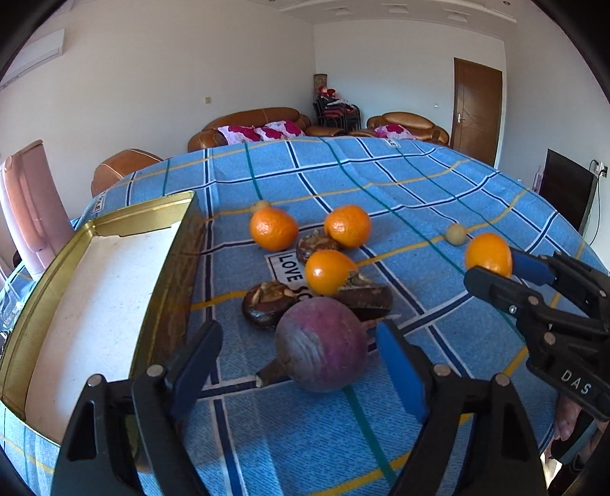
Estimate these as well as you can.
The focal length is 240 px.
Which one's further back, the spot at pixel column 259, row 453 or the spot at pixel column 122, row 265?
The spot at pixel column 122, row 265

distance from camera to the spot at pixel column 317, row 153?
Around 393 mm

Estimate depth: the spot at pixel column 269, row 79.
Around 2719 mm

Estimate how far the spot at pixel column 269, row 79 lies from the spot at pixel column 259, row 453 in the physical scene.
Around 3896 mm

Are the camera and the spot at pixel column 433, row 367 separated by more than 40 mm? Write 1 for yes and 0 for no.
1

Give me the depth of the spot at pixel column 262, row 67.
Around 2531 mm

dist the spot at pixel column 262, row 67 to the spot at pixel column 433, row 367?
Around 3834 mm

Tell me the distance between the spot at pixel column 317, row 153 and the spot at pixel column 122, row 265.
Around 360 mm

